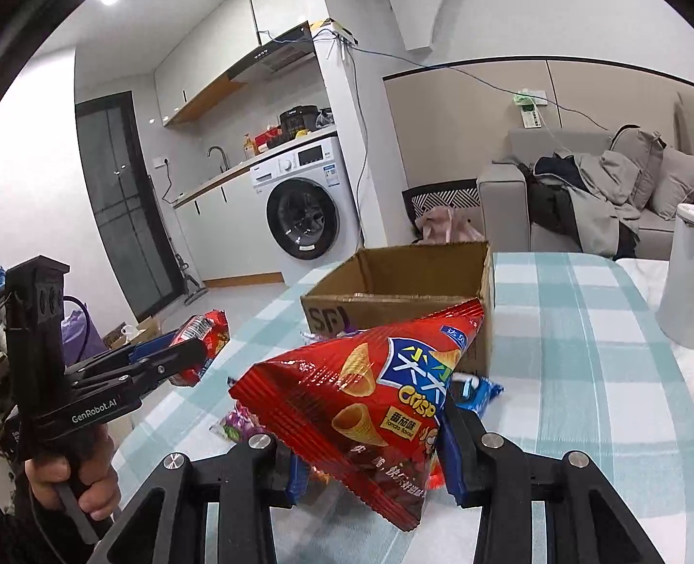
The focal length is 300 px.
For the red triangular crisp bag located at (375, 394) and the surface at (184, 204), which is farther from the camera? Reply in plain English. Answer: Ranking the red triangular crisp bag located at (375, 394) and the surface at (184, 204) by depth, the farther comes out as the surface at (184, 204).
Could you work out the distance between the surface at (544, 311) and the red triangular crisp bag located at (375, 394), in centimetres? Reply in plain English. Answer: The distance from the surface at (544, 311) to the red triangular crisp bag located at (375, 394) is 36.1 cm.
From the camera, how far is the surface at (544, 311), in centimetres? Reply in plain English. Answer: From where the picture was taken, the surface at (544, 311) is about 33.1 cm away.
Depth estimate for the surface at (464, 93), please. Measure in centimetres. Reply in plain English. Answer: Relative to the camera, the surface at (464, 93) sits at a depth of 146.8 cm.
Along the viewing direction, how far away is the surface at (598, 447), in centimetres? Reply in plain English. Answer: Measured from the camera, the surface at (598, 447) is 14.8 cm away.
Which has more distance from the camera: the box located at (400, 287) or the surface at (306, 424)? Reply in plain English. Answer: Of the surface at (306, 424) and the box located at (400, 287), the one farther from the camera is the box located at (400, 287).
Which sits further from the lens, the surface at (408, 366) or the surface at (402, 94)? Reply in plain English. Answer: Of the surface at (402, 94) and the surface at (408, 366), the one sitting further away is the surface at (402, 94).
